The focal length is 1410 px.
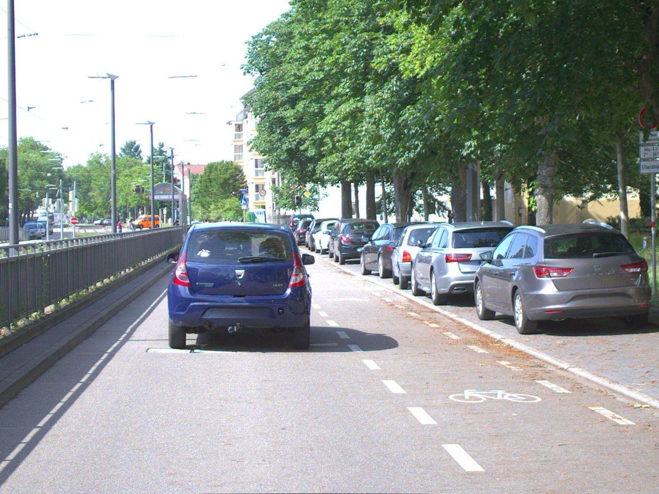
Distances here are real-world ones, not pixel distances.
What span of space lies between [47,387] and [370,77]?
37.2 meters

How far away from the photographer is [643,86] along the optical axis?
22047mm

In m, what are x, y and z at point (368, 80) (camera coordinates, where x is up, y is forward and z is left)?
(5.70, 48.56, -1.32)

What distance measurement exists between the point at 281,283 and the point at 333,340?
2439mm

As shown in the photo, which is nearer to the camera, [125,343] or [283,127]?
[125,343]

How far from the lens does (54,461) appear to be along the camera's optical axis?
29.4ft

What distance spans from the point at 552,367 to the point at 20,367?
5.68 m

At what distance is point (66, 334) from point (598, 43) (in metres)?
8.58

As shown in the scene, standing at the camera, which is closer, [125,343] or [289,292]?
[289,292]

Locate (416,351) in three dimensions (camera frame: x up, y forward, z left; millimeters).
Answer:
(-1232, 16775, -1031)

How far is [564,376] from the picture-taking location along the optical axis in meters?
14.4

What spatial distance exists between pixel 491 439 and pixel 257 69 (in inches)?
2771

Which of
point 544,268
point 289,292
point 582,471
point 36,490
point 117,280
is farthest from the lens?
point 117,280

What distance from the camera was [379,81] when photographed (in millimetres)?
50617

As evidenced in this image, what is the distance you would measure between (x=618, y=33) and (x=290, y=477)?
43.7 feet

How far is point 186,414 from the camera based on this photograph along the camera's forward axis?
36.6ft

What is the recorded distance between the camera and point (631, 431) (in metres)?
10.5

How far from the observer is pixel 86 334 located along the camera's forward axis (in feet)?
55.9

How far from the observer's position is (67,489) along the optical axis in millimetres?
8039

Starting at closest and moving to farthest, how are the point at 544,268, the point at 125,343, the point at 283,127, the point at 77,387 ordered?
the point at 77,387, the point at 125,343, the point at 544,268, the point at 283,127

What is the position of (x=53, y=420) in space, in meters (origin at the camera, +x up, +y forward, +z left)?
(-1.33, 10.83, 2.12)

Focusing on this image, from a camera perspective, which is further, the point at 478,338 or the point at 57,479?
the point at 478,338

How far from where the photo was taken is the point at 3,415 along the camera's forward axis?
10898 millimetres
